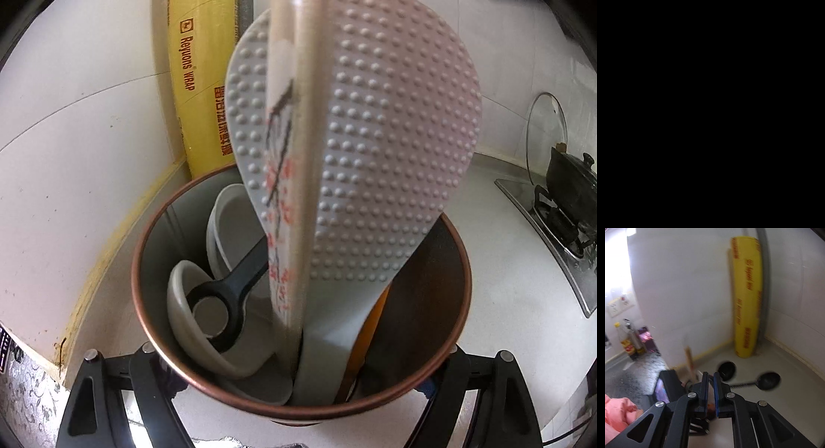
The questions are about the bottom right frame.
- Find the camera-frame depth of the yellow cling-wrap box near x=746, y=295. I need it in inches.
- About 11.9 inches
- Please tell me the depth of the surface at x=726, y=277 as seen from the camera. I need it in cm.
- About 32.1 centimetres
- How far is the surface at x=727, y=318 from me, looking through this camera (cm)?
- About 40.8 centimetres
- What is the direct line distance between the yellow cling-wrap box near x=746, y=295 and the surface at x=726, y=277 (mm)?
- About 99 millimetres
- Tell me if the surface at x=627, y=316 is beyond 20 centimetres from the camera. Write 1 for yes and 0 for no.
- 1
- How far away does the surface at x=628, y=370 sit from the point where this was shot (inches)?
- About 16.1 inches
